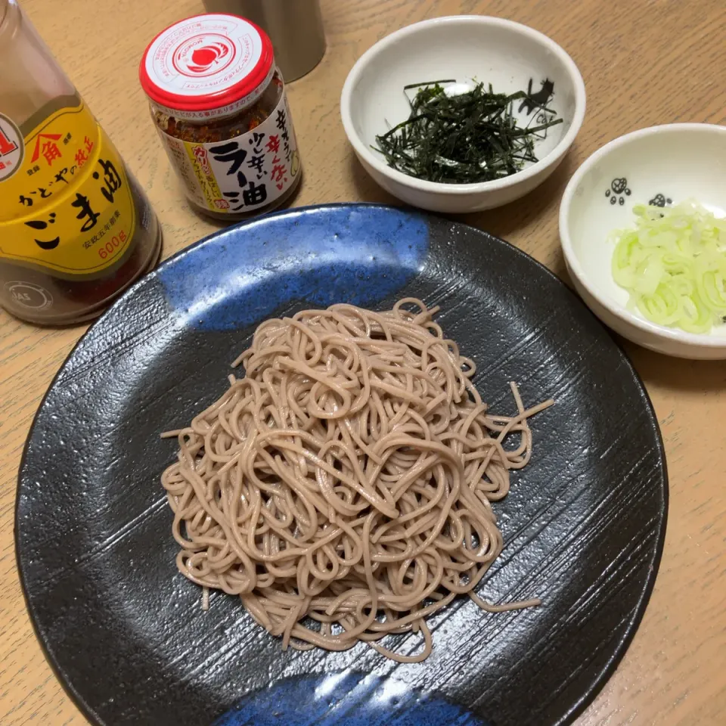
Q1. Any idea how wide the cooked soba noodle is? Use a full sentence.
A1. The span of the cooked soba noodle from edge to edge is 15.8 cm.

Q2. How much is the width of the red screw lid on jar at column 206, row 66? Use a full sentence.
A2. A gripper closing on the red screw lid on jar at column 206, row 66 needs an opening of about 5.9 cm.

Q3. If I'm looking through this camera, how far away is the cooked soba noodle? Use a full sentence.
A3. The z-distance from the camera to the cooked soba noodle is 40.2 cm.

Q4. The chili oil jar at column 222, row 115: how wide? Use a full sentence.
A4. Side to side, the width of the chili oil jar at column 222, row 115 is about 6.0 cm.

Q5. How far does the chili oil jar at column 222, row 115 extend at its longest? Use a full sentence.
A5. Lengthwise, the chili oil jar at column 222, row 115 comes in at around 9.5 cm.

